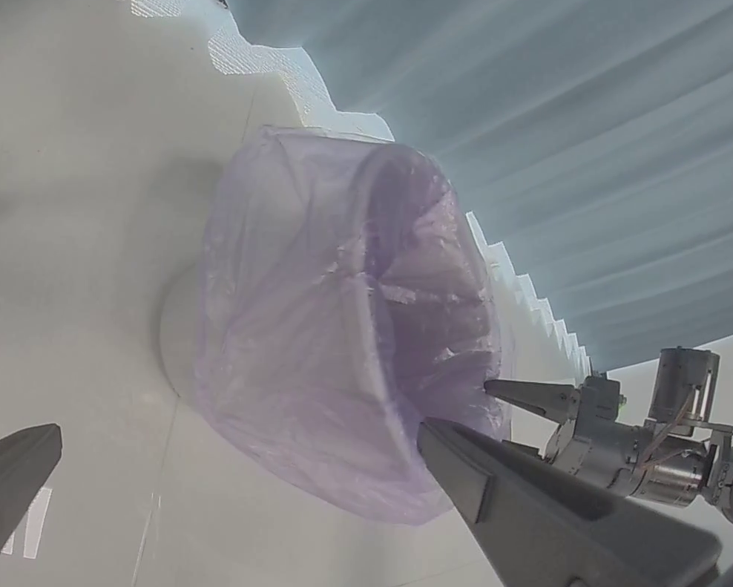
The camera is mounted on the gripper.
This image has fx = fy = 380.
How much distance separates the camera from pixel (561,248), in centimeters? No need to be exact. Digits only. 111
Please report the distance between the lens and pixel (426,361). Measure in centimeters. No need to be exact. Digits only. 39
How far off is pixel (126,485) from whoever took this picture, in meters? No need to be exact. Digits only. 0.32
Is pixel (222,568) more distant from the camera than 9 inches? yes
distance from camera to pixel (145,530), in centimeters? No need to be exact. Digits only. 33
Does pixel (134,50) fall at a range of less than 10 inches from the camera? no
